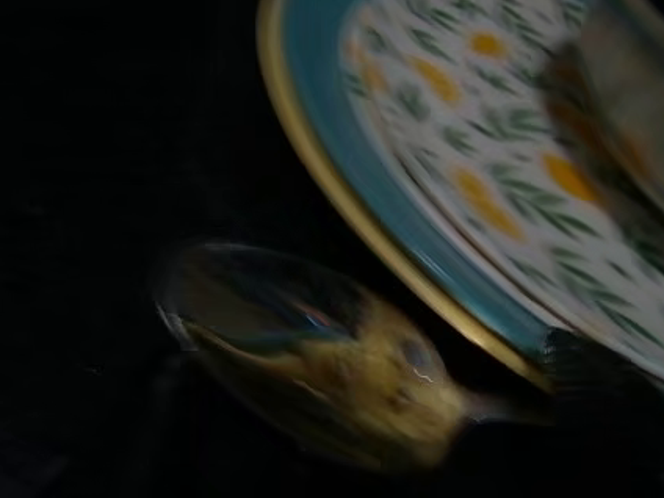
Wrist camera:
sensor-to-surface at [22, 409] distance - 4.1 inches.
sensor-to-surface at [303, 55] distance - 5.8 inches.
sensor-to-surface at [36, 196] distance - 5.4 inches.
sensor-to-surface at [461, 154] distance - 6.0 inches.
sensor-to-surface at [660, 346] distance - 5.3 inches.
sensor-to-surface at [541, 268] distance - 5.3 inches.
real distance the surface at [461, 154] to the surface at [303, 55] - 1.8 inches.
depth at the surface at [60, 235] - 5.2 inches.
